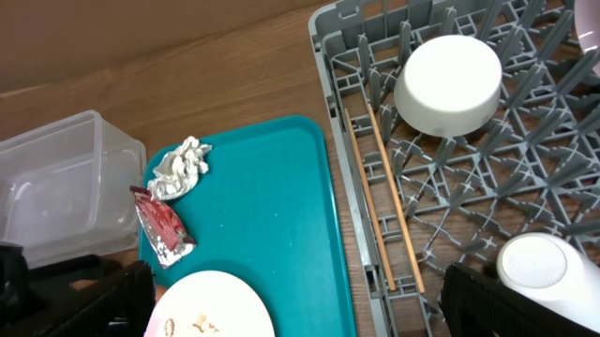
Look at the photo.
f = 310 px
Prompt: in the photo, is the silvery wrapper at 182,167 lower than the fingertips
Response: no

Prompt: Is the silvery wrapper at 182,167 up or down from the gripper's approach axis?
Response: down

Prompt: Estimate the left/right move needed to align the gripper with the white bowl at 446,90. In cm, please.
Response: right by 15.8 centimetres

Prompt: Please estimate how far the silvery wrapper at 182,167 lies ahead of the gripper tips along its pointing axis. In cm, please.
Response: 34.8 centimetres

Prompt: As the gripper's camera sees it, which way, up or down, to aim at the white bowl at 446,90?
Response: up

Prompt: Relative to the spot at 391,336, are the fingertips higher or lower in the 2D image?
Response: higher

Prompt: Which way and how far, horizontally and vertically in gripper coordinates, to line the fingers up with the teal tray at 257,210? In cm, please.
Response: left by 6.0 centimetres; down by 16.7 centimetres

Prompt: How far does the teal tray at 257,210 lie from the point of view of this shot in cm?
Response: 43.9 centimetres

